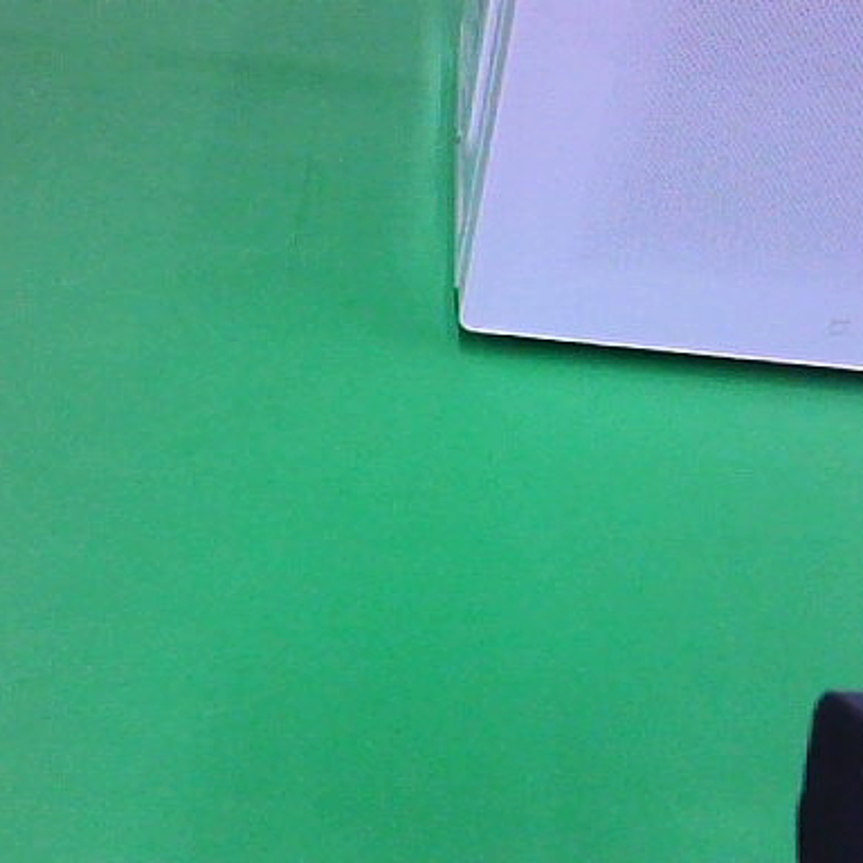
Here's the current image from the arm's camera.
Along the direction of approach, how far does the green cloth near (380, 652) lie ahead of the tips? -> 27.3 cm
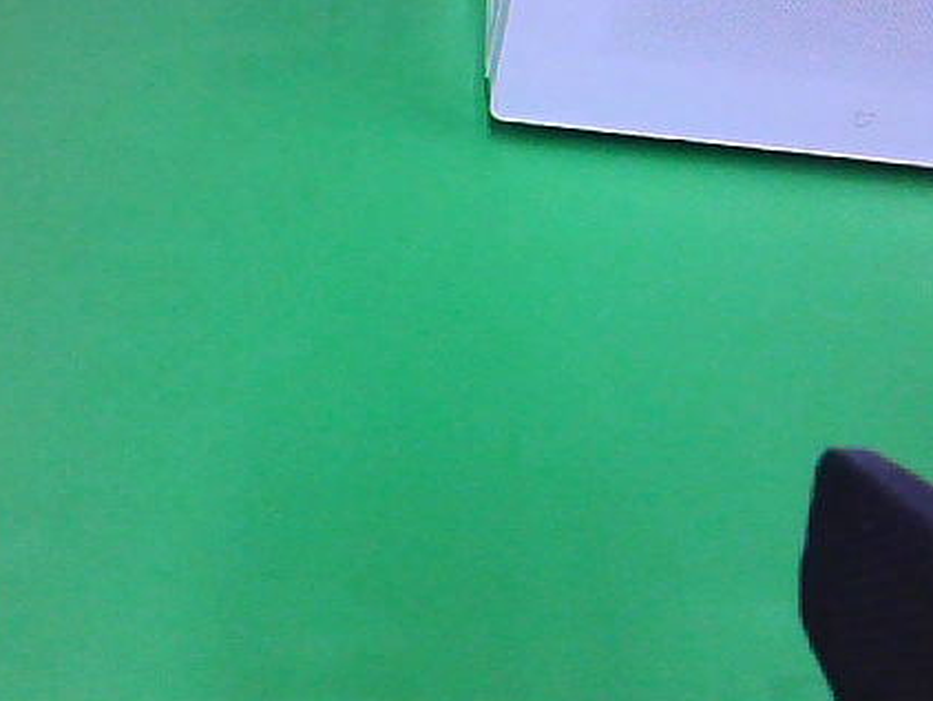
Along the direction of approach, how far does the green cloth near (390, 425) lie ahead of the tips? -> 28.3 cm
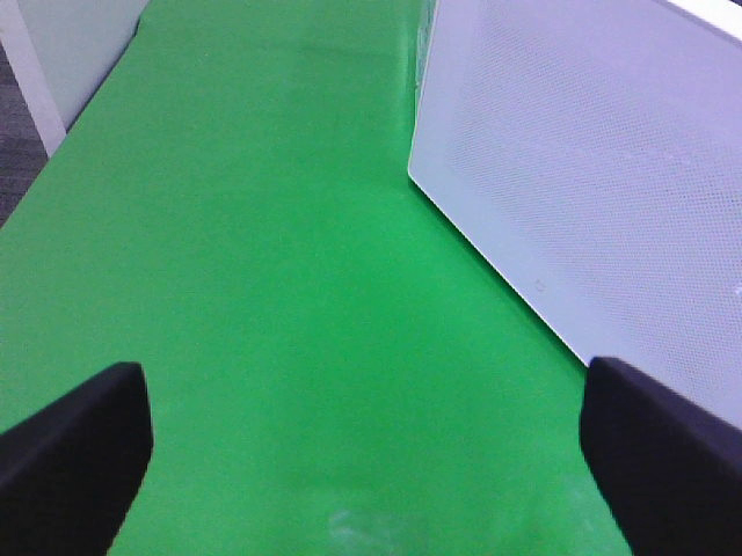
Along the direction of approach, how far does the green cloth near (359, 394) lie ahead of the tips? -> 24.5 cm
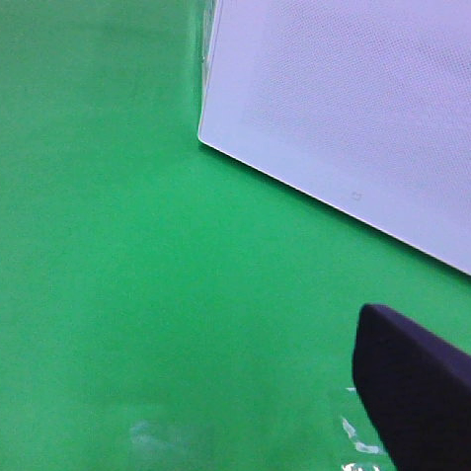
Along the direction of approach, how far does the green cloth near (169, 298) lie ahead of the tips? -> 26.3 cm
